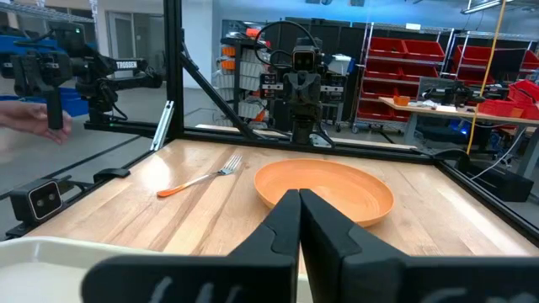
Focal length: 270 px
**Question:** The plate at (354, 190) sideways from the fingers: how far?
A) right 15.3 centimetres
B) left 15.3 centimetres
**Answer:** A

**Question:** What direction, left or right, puts the gripper in line with the tray at (45, 262)?
A) left
B) right
**Answer:** A

**Question:** Would a 7.1 centimetres advance of the TCP along its approach vector fall short of the tray at (45, 262)?
A) Yes
B) No
**Answer:** A

